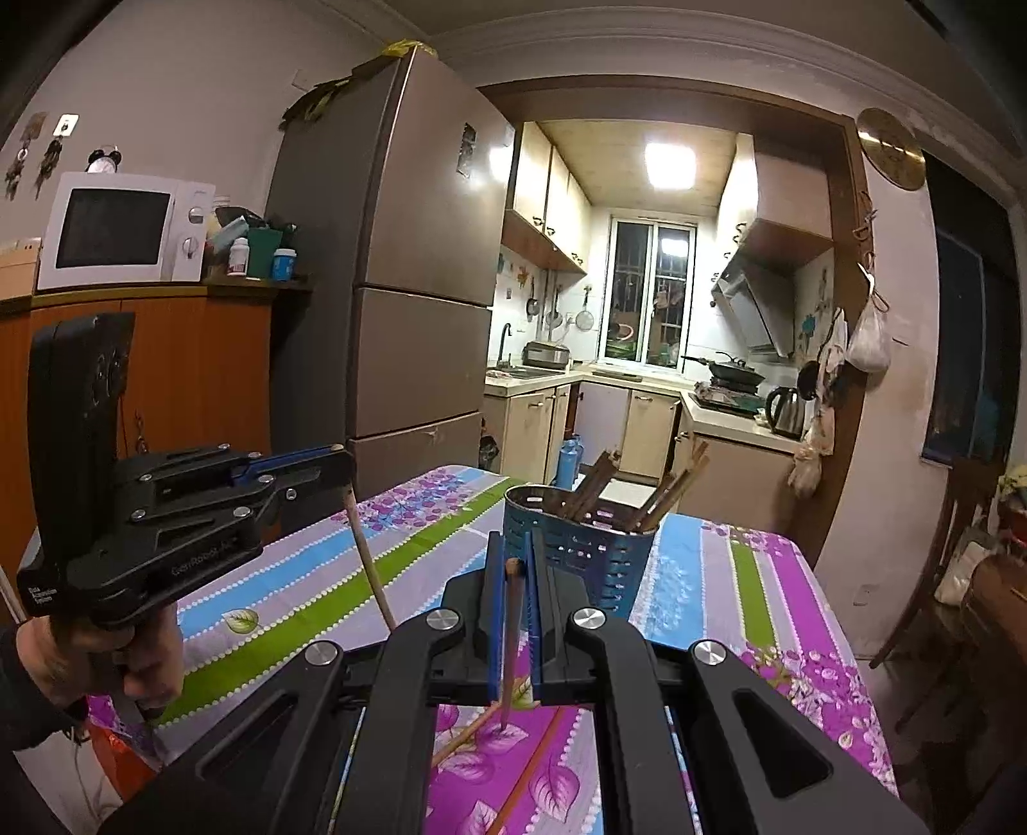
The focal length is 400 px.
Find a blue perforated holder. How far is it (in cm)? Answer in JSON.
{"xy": [594, 549], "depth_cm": 33.8}
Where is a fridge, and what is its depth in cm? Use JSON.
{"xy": [390, 187], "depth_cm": 73.8}
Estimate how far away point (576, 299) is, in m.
3.32
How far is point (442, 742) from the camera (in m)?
0.23
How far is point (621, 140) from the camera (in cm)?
182.3
